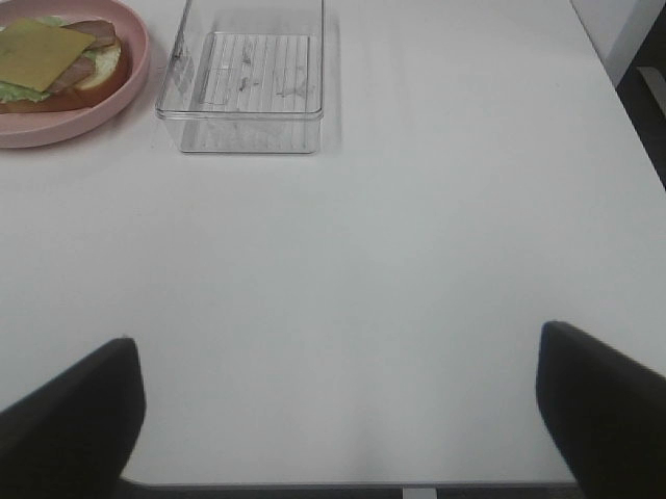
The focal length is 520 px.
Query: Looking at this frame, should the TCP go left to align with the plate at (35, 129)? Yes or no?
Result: Yes.
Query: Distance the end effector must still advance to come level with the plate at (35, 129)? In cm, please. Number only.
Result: 32.8
